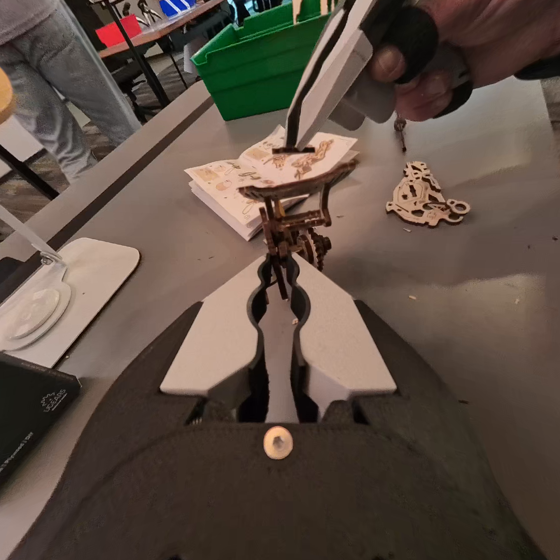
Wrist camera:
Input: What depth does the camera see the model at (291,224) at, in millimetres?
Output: 143 mm
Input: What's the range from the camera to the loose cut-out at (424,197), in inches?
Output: 8.7 in
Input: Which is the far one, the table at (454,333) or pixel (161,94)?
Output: pixel (161,94)
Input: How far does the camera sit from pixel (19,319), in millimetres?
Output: 266 mm
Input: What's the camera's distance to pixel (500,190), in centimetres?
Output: 20.9 cm
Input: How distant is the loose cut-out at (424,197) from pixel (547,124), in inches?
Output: 6.2 in
